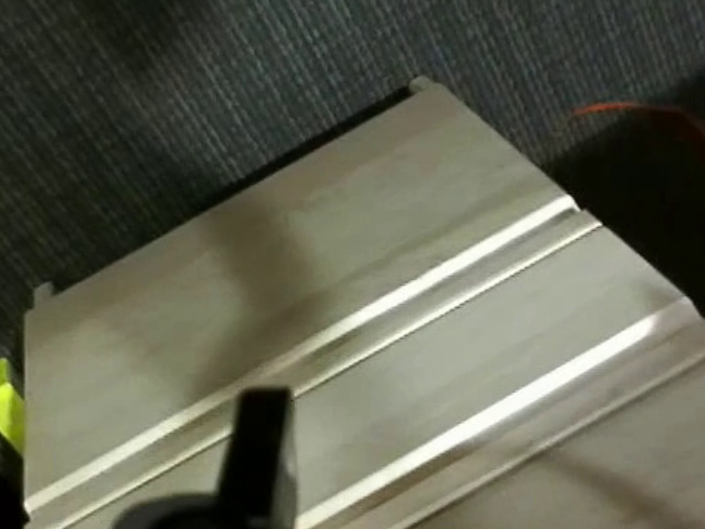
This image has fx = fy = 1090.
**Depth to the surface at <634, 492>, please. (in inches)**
18.1 inches

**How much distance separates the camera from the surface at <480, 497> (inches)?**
19.6 inches

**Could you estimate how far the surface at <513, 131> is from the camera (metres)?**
1.026 metres

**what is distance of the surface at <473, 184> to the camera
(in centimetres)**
73.9 centimetres

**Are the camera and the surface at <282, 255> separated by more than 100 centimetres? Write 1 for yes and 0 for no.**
0

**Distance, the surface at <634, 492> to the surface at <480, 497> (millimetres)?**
74 millimetres

